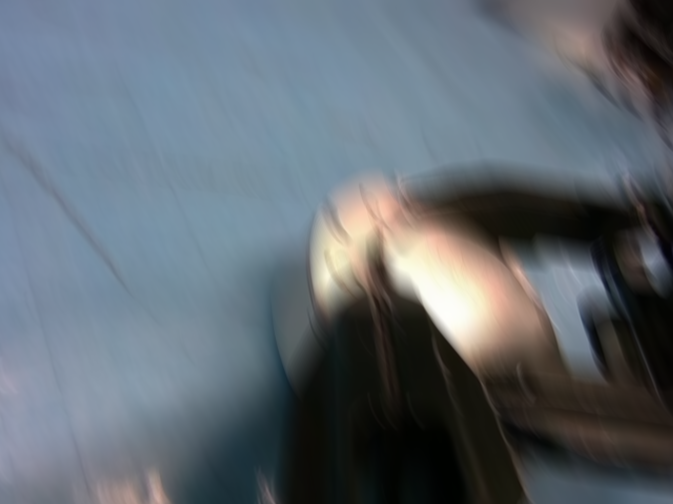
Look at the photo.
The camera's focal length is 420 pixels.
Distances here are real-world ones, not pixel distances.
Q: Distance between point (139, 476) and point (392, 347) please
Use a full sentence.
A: The vector from point (139, 476) to point (392, 347) has a length of 6.8 centimeters.
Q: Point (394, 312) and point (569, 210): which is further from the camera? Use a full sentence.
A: Of the pair point (394, 312) and point (569, 210), the one farther out is point (569, 210).
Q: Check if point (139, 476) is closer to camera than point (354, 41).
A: Yes.
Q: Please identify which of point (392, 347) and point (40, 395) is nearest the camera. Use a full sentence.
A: Of point (392, 347) and point (40, 395), the camera is closer to point (392, 347).
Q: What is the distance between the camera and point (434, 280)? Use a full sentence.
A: Point (434, 280) sits 12.0 centimeters from the camera.
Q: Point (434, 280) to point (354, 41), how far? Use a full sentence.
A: The distance from point (434, 280) to point (354, 41) is 25.7 centimeters.
